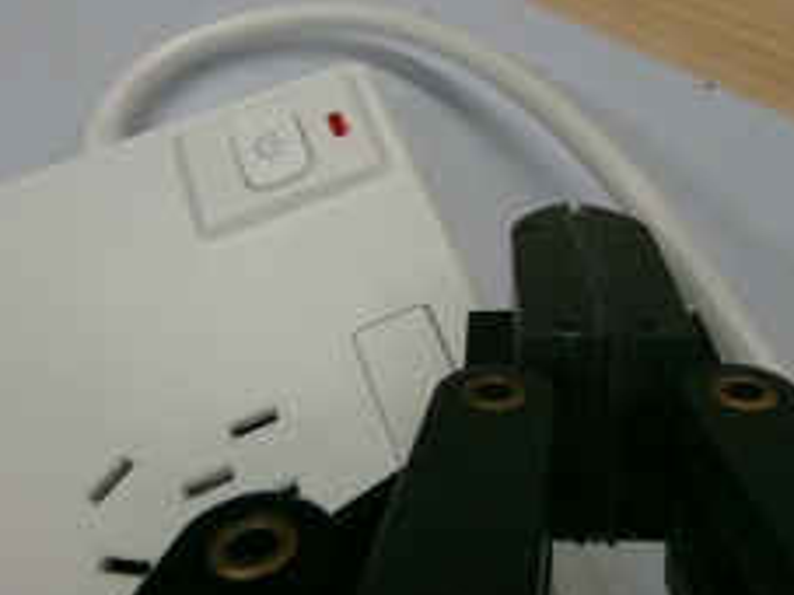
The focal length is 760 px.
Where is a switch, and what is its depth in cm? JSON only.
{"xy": [271, 145], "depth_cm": 14.9}
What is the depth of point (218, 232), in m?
0.141
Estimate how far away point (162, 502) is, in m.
0.116
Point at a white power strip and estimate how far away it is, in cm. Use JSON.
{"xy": [218, 288], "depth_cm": 13.6}
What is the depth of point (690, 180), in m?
0.175
